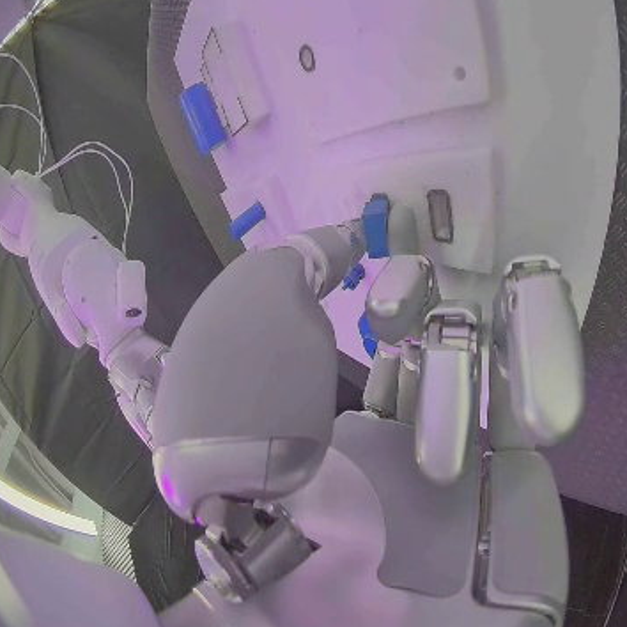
1. What's the camera's distance to the small blue peg @ (378, 224)? Round it.
4 inches
2. Quick one: depth of the spot at pixel (169, 146)? Round it.
18 inches
3. From where this photo was taken, how far away is the spot at pixel (208, 38)? Round it.
5 inches
4. Taking the spot at pixel (371, 48) as the closer one, how much farther is the spot at pixel (218, 71)? Round it.
3 inches
5. Which is further into the scene, the spot at pixel (445, 259) or the spot at pixel (472, 123)?
The spot at pixel (445, 259)
6. Can you tell how far the spot at pixel (392, 183) is from the camera? Round it.
4 inches
7. Distance from the spot at pixel (371, 48) to the spot at pixel (392, 183)? Round it.
2 inches
8. What's the straight distance from the small blue peg @ (378, 224) over to the spot at pixel (218, 71)? Round it.
6 inches
